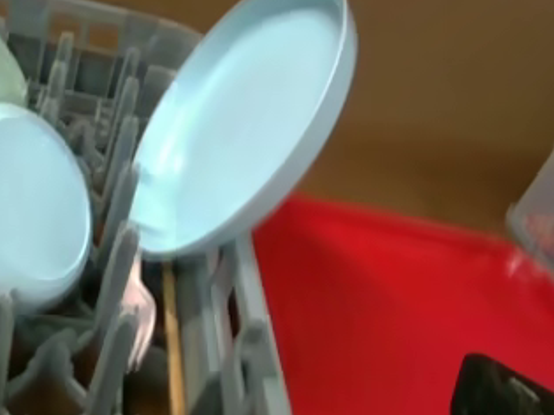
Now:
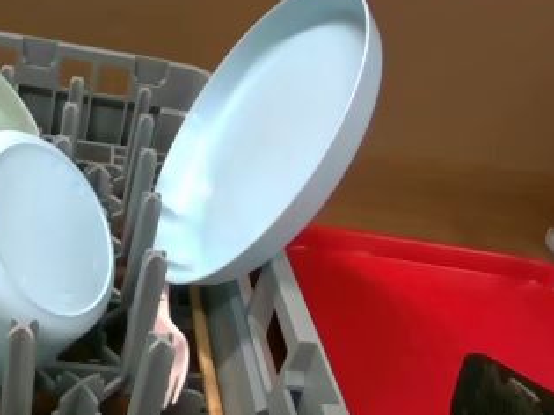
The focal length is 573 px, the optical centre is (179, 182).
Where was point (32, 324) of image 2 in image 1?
[12, 291]
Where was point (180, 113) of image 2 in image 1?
[168, 72]
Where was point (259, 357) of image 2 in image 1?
[217, 325]
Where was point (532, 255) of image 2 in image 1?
[490, 230]
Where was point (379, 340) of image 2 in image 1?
[334, 306]
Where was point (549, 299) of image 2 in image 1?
[498, 276]
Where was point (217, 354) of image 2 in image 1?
[181, 314]
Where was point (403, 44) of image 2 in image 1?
[394, 13]
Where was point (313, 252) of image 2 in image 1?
[284, 217]
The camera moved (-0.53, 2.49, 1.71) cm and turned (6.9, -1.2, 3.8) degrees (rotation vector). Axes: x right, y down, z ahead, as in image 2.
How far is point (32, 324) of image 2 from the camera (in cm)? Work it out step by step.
Match in image 1: (12, 291)
Lens distortion: small
With the camera's turn undone = (12, 291) rotated by (-6.9, 1.2, -3.8) degrees = (30, 375)
Parallax in y = 375 − 324 = 51 px
Pixels from centre = 375 − 182 = 193 px
Depth = (focal length × move down − pixels from centre × move ahead) ÷ parallax = (573 × 2.49 − 193 × 1.71) ÷ 51 = (1426.77 − 330.03) ÷ 51 = 1096.74 ÷ 51 = 21.5 cm
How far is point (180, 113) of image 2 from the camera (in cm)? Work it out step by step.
Match in image 1: (168, 72)
Lens distortion: small
With the camera's turn undone = (168, 72) rotated by (-6.9, 1.2, -3.8) degrees = (175, 143)
Parallax in y = 143 − 113 = 30 px
Pixels from centre = 143 − 182 = -39 px
Depth = (focal length × move down − pixels from centre × move ahead) ÷ parallax = (573 × 2.49 − (-39) × 1.71) ÷ 30 = (1426.77 − (-66.69)) ÷ 30 = 1493.46 ÷ 30 = 49.8 cm
